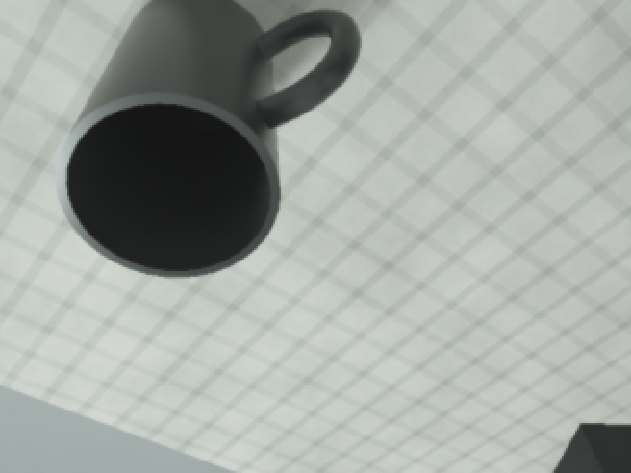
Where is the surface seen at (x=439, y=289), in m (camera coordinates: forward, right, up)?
(0.346, 0.073, -0.031)

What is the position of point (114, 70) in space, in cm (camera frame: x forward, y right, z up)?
(17.2, -6.2, 5.1)

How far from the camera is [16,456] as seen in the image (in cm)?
160.0

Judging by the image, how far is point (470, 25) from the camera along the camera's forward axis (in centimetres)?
24.8

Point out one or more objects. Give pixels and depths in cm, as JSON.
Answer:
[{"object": "mug", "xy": [183, 158], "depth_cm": 24.2}]

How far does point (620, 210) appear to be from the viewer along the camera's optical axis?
0.320 m

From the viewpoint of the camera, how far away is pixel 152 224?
202mm

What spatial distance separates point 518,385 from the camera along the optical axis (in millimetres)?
410

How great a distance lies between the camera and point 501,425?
0.439m

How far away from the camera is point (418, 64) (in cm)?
25.7

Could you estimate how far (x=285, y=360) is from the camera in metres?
0.375

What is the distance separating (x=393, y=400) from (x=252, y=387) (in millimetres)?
99
